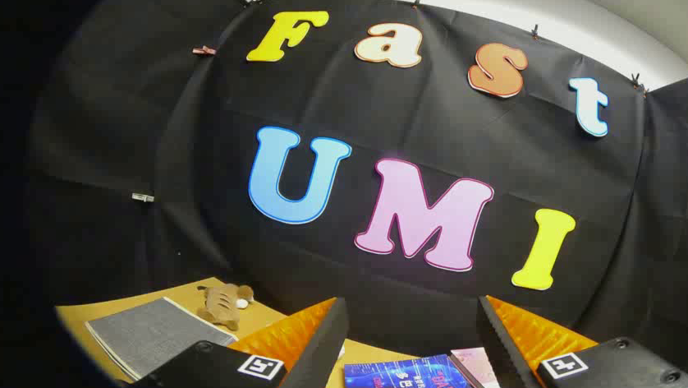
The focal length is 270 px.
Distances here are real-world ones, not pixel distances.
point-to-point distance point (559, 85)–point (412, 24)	64.2 cm
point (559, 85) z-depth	67.7 cm
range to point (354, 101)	85.9 cm
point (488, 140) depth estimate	73.4 cm
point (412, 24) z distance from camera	85.1 cm
